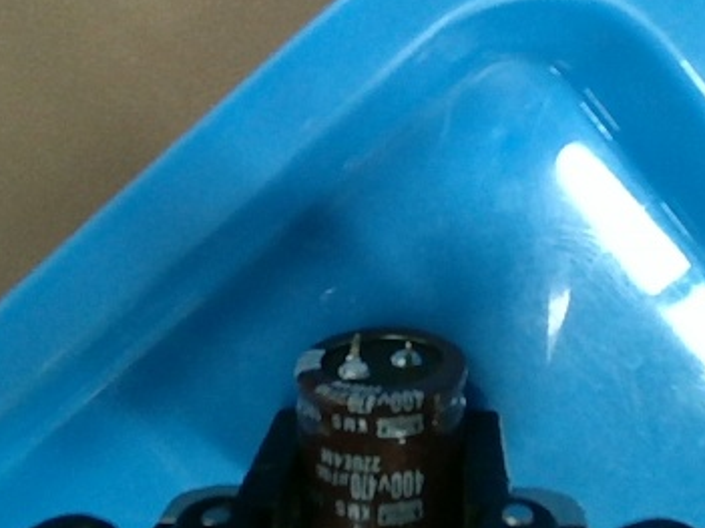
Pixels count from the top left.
deeper object, pixel (x=549, y=370) vs the electrolytic capacitor @ (x=380, y=476) = Pixel (x=549, y=370).
pixel (x=603, y=320) camera distance = 15.2 centimetres.
proximity winner pixel (x=545, y=113) vs pixel (x=372, y=3) = Pixel (x=372, y=3).
nearer to lens (pixel (x=376, y=223) / pixel (x=697, y=35)) = Pixel (x=697, y=35).
estimated depth of pixel (x=147, y=316) = 13.9 centimetres.
